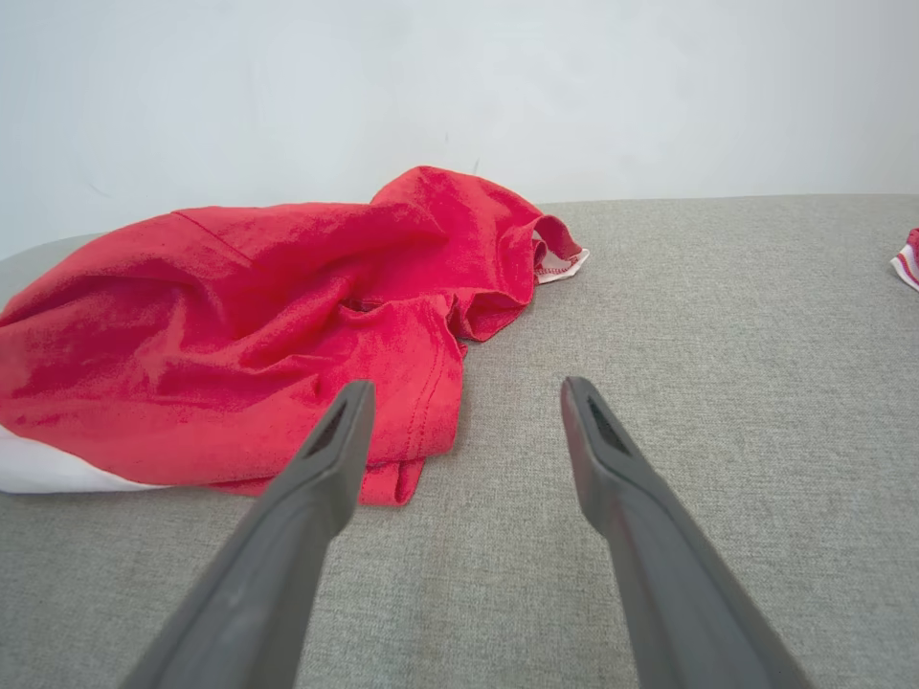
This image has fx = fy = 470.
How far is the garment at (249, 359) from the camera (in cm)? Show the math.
True span ≈ 13.5 cm
Opposite edges: (245, 492), (255, 207)
Apparent span = sqrt((255 - 245)^2 + (492 - 207)^2) = 285 px
Depth = focal length * true span / apparent span = 470 * 13.5 / 285 = 22.3 cm
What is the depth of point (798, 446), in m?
0.185
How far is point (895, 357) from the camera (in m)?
0.215
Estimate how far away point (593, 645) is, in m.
0.145
